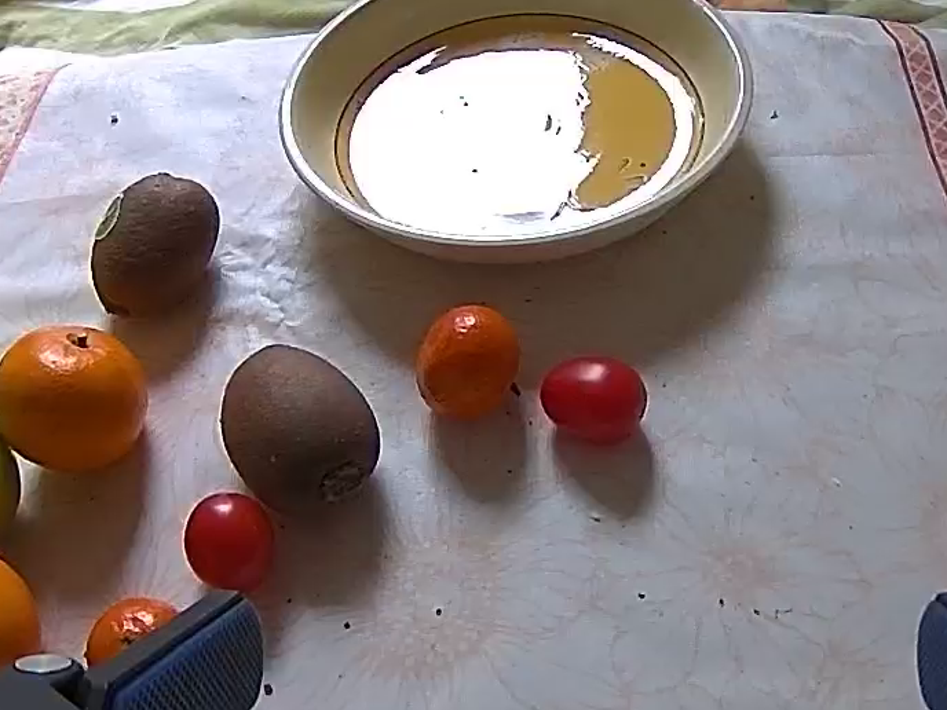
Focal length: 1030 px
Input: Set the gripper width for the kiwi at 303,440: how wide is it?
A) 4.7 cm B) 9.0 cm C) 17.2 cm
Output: A
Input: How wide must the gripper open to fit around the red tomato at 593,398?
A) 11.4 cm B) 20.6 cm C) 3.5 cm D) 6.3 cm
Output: C
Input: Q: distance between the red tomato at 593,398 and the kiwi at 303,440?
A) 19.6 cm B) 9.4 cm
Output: B
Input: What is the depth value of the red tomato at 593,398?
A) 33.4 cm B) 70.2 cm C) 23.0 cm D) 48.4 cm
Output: A
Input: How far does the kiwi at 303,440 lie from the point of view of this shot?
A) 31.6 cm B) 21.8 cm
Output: A
